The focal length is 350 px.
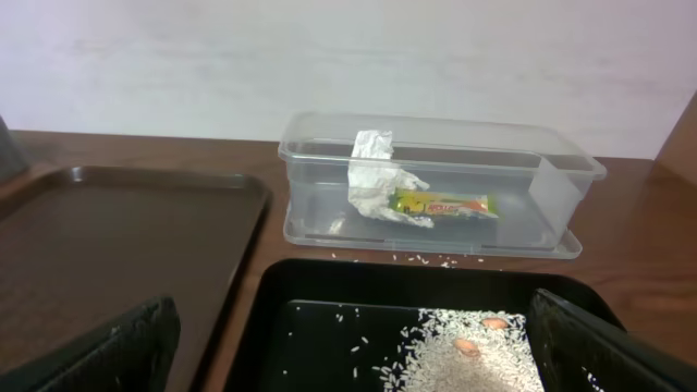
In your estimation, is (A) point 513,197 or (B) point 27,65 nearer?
(A) point 513,197

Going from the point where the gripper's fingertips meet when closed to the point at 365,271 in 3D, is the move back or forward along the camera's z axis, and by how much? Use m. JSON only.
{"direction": "forward", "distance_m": 0.207}

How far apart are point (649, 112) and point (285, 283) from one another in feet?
2.160

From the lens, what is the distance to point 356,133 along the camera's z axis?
445 mm

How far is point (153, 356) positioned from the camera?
0.085 m

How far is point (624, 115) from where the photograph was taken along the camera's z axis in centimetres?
58.6

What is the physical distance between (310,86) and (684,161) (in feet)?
2.054

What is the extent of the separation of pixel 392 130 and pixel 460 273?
0.212m

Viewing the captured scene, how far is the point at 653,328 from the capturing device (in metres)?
0.306

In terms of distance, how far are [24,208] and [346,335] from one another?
1.347ft

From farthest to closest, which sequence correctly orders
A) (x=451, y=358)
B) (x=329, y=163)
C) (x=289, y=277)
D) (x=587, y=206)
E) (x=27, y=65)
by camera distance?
1. (x=27, y=65)
2. (x=587, y=206)
3. (x=329, y=163)
4. (x=289, y=277)
5. (x=451, y=358)

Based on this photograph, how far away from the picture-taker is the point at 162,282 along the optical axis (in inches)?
12.72

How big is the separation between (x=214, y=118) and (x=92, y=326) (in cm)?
40.3

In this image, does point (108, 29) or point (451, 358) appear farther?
point (108, 29)

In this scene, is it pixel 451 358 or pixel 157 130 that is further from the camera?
pixel 157 130

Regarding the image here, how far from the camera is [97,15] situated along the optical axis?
20.75 inches

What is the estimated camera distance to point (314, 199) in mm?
398

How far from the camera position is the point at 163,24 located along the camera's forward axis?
0.530 meters

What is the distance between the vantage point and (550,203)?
1.285ft

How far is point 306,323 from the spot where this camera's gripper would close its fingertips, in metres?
0.211

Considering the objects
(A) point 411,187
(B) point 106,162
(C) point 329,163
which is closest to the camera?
(C) point 329,163

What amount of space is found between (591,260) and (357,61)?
0.411 metres

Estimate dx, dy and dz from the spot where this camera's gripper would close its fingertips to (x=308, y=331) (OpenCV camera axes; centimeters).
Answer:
(-2.9, 7.6, 19.0)

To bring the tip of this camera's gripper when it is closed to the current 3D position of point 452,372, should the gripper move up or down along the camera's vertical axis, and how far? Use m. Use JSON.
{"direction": "down", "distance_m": 0.096}

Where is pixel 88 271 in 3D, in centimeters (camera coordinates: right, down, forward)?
(-24.2, 7.3, 33.1)

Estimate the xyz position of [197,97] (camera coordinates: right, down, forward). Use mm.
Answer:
(-246, -162, 587)

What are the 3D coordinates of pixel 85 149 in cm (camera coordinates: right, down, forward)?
(-41.6, -7.2, 56.1)
